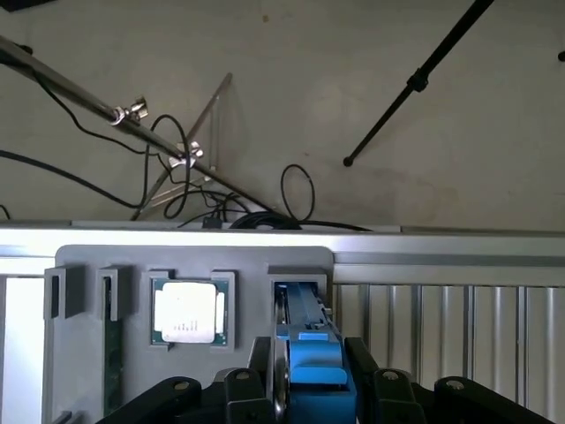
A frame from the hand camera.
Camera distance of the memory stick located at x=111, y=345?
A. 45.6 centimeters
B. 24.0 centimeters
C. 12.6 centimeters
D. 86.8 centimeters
B.
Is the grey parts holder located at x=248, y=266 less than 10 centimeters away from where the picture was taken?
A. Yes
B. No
B.
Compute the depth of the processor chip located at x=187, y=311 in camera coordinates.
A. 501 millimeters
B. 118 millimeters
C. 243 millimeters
C.
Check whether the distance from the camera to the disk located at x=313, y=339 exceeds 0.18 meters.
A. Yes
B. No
B.
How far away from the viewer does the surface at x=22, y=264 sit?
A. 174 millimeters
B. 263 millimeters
B.
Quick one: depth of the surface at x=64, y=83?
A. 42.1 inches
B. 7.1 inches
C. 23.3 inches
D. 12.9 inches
D.
